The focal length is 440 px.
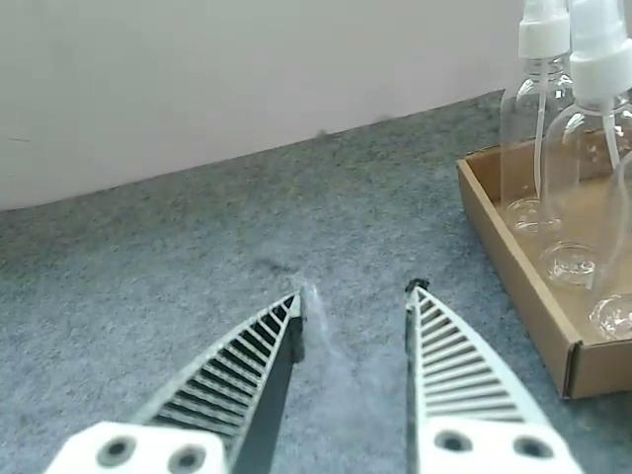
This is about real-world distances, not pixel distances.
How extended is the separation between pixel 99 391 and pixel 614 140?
0.309 metres

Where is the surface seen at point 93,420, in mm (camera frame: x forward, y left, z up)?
(262, 130, -107)

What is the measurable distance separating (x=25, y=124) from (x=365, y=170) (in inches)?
13.91

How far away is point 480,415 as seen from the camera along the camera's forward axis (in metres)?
0.084

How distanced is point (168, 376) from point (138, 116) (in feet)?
0.946

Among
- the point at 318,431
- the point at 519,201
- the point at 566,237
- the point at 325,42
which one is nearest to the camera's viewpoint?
the point at 318,431

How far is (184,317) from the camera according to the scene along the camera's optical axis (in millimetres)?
308

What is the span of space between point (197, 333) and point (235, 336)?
0.627 feet

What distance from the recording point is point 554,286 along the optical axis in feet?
0.802

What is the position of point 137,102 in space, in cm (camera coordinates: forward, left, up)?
(44.2, 17.6, 13.3)

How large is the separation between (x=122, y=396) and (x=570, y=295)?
0.261 metres

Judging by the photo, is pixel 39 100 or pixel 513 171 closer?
pixel 513 171

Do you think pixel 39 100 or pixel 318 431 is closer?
pixel 318 431

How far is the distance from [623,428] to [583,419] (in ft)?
0.050

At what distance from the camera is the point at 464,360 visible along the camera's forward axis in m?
0.098

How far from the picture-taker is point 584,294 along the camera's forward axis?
23.6 centimetres

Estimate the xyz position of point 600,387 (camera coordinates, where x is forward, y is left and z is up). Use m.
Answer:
(0.190, -0.121, -0.064)

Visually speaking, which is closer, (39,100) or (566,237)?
(566,237)

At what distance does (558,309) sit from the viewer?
0.187 meters

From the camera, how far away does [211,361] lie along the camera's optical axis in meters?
0.103

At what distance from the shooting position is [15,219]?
1.641 ft

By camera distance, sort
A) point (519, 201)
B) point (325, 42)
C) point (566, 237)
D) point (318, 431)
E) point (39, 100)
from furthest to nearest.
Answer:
point (39, 100)
point (325, 42)
point (519, 201)
point (566, 237)
point (318, 431)

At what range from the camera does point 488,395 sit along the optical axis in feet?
0.290
